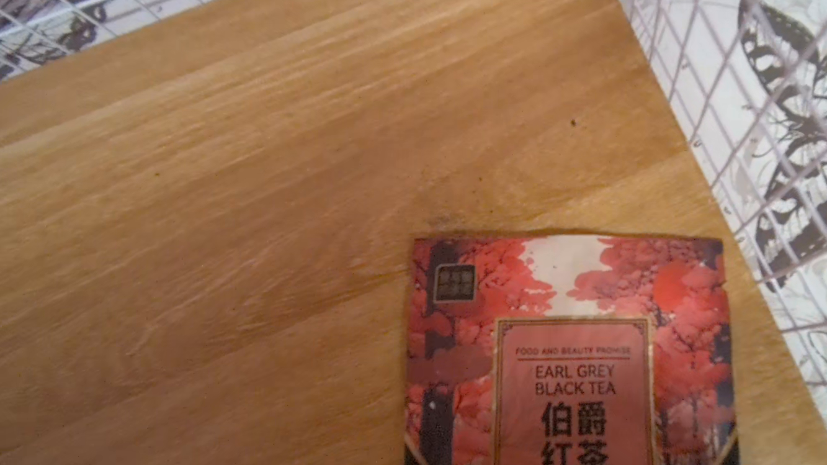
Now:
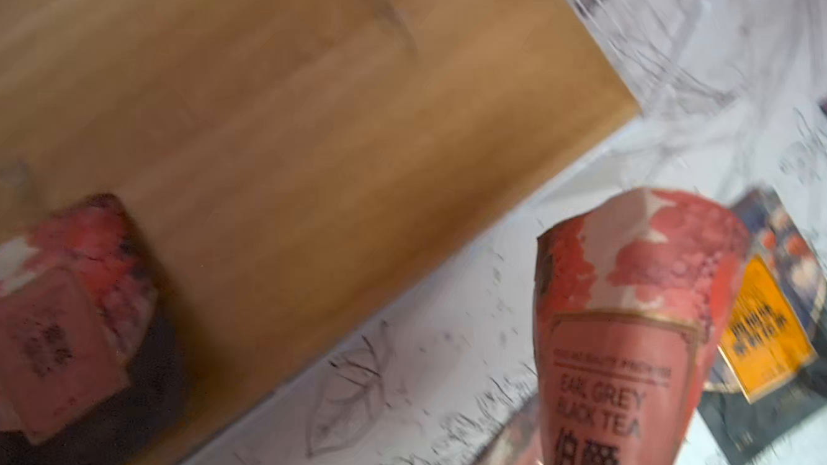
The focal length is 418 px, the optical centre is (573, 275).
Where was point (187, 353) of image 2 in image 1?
out of view
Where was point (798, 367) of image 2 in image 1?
out of view
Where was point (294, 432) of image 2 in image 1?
out of view
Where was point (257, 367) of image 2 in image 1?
out of view
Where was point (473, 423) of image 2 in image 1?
out of view
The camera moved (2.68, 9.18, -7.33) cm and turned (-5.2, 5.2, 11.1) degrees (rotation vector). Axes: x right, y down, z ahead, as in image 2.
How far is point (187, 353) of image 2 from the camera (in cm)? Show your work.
Match in image 1: out of view, so can't triangulate
Depth by eye ≈ 15.1 cm
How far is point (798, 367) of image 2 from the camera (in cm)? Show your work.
Match in image 1: out of view, so can't triangulate
Depth by eye ≈ 18.5 cm
